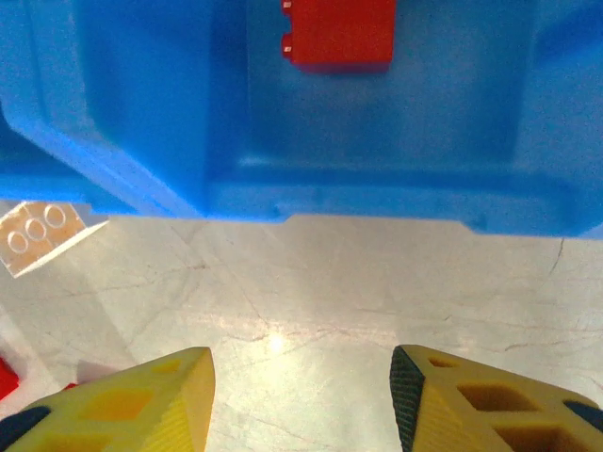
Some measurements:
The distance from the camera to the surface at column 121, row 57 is 4 inches.
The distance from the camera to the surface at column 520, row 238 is 7 inches.
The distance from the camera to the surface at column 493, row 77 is 6 inches.
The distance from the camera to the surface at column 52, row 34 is 3 inches.
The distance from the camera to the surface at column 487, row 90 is 6 inches.
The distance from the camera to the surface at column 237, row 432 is 10 inches.
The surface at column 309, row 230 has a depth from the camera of 8 inches.
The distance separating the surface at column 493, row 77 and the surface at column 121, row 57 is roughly 6 inches.
